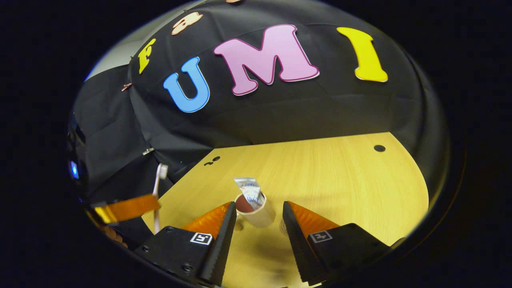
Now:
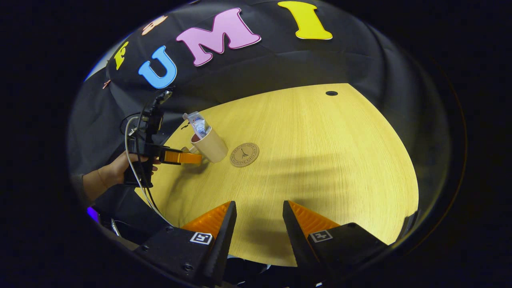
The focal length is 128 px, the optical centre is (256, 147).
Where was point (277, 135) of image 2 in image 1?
[338, 206]
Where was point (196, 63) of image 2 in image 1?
[235, 91]
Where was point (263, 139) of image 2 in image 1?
[323, 210]
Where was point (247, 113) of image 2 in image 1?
[294, 166]
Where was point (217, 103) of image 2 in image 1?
[250, 142]
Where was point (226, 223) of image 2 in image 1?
on the gripper
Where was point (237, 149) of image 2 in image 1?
hidden
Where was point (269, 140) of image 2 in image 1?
[330, 212]
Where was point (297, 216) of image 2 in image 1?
on the gripper
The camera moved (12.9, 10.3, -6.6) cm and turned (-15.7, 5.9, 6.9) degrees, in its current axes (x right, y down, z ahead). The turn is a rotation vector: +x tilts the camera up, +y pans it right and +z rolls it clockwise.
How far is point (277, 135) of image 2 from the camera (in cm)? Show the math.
In image 1: (338, 206)
Lens distortion: too large to triangulate
Depth ~ 35.1 cm
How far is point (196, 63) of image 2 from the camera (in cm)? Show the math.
In image 1: (235, 91)
Lens distortion: too large to triangulate
Depth ~ 47.1 cm
